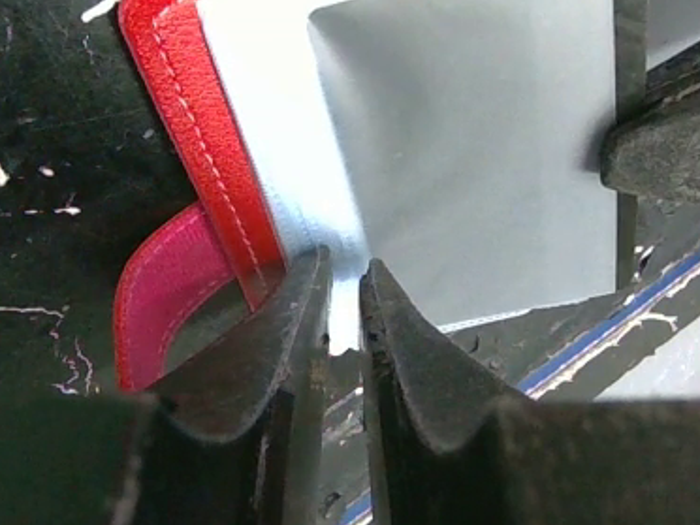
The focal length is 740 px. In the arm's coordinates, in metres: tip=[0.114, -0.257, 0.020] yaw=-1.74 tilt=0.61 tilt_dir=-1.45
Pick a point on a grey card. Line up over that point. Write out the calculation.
Grey card: at (467, 132)
Going straight down, the gripper lands at: (341, 268)
Gap right in the image ≈ 0.021 m
Gap up in the image ≈ 0.030 m
Image right, in the arm's axes = (cos(yaw), sin(yaw)) = (cos(-1.74), sin(-1.74)) = (-0.168, -0.986)
Image up, in the arm's axes = (-sin(yaw), cos(yaw)) = (0.986, -0.168)
Move = gap right * image right + gap up * image up = 0.021 * (-0.168, -0.986) + 0.030 * (0.986, -0.168) = (0.026, -0.026) m
Goal = tip + move = (0.114, -0.257) + (0.026, -0.026) = (0.140, -0.283) m
Length of the move = sqrt(0.026^2 + (-0.026)^2) = 0.037 m
Lined up to begin with (within 0.02 m)? 0.037 >= 0.02, so no
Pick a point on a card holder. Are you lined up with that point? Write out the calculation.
Card holder: at (179, 93)
Going straight down, the gripper lands at: (341, 268)
Gap right in the image ≈ -0.026 m
Gap up in the image ≈ 0.048 m
Image right, in the arm's axes = (cos(yaw), sin(yaw)) = (cos(-1.74), sin(-1.74)) = (-0.168, -0.986)
Image up, in the arm's axes = (-sin(yaw), cos(yaw)) = (0.986, -0.168)
Move = gap right * image right + gap up * image up = -0.026 * (-0.168, -0.986) + 0.048 * (0.986, -0.168) = (0.052, 0.018) m
Goal = tip + move = (0.114, -0.257) + (0.052, 0.018) = (0.166, -0.239) m
Length of the move = sqrt(0.052^2 + 0.018^2) = 0.055 m
Lined up (within 0.02 m)? 0.055 >= 0.02, so no
